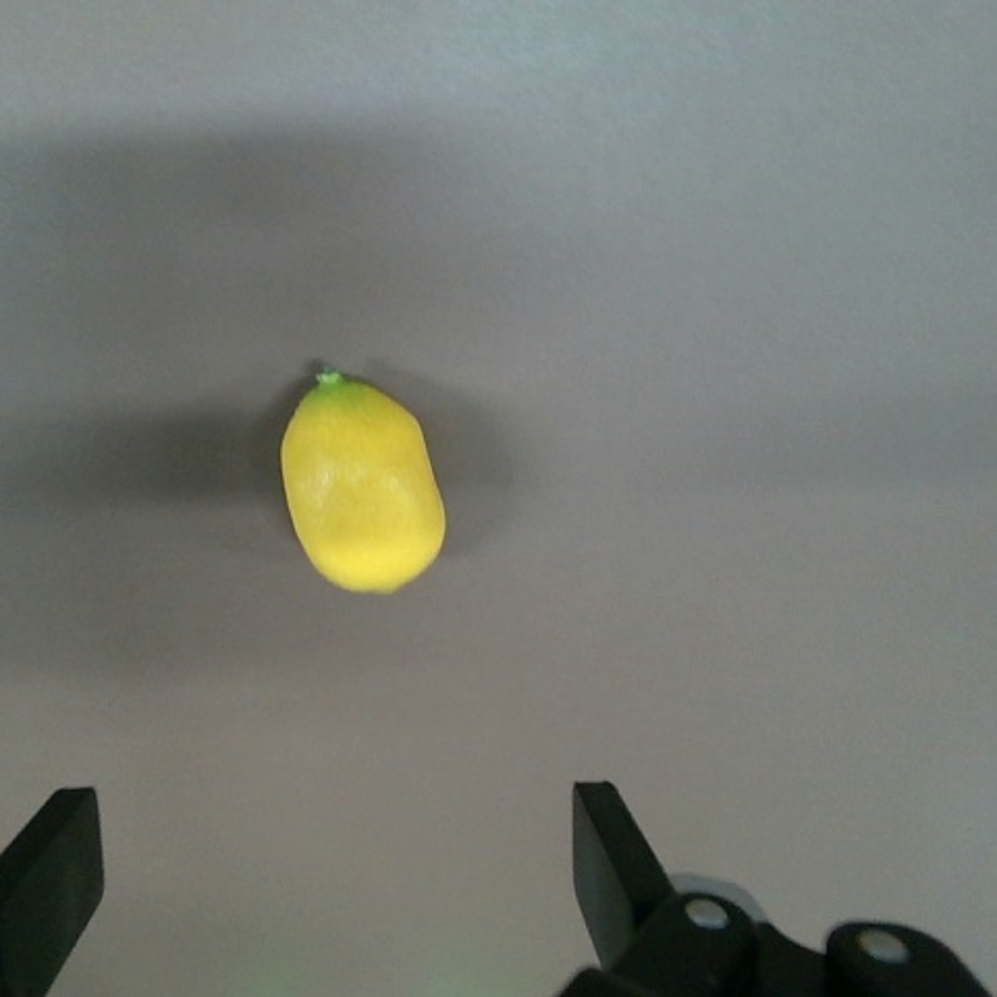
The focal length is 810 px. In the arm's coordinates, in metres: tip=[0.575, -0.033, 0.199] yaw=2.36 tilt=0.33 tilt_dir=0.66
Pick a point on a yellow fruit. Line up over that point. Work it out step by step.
Yellow fruit: at (360, 487)
Where the gripper would land: (374, 495)
Gap right in the image ≈ -0.005 m
Gap up in the image ≈ 0.004 m
Image right, in the arm's axes = (cos(yaw), sin(yaw)) = (cos(2.36), sin(2.36)) = (-0.710, 0.704)
Image up, in the arm's axes = (-sin(yaw), cos(yaw)) = (-0.704, -0.710)
Move = gap right × image right + gap up × image up = -0.005 × (-0.710, 0.704) + 0.004 × (-0.704, -0.710) = (0.001, -0.006) m
Target = tip + move = (0.575, -0.033) + (0.001, -0.006) = (0.576, -0.039) m
Length of the move = √(0.001² + (-0.006)²) = 0.006 m
Lined up before moving (within 0.02 m)? 0.006 < 0.02, so yes
